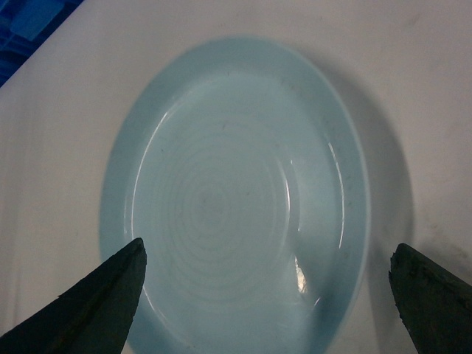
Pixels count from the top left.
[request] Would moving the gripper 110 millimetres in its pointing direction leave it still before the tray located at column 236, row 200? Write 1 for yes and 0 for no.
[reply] 0
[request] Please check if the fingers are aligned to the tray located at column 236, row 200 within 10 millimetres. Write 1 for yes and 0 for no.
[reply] 0
